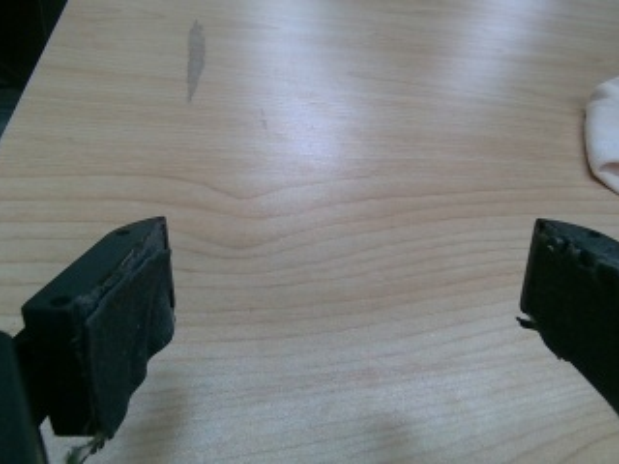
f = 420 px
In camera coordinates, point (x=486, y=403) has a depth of 125 mm.
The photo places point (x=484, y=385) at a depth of 129 mm.
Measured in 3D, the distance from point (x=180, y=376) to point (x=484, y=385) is 90 mm.
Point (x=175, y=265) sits 137 mm from the camera.
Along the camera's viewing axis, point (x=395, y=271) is 153 mm out.
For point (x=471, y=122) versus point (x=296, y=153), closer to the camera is point (x=296, y=153).
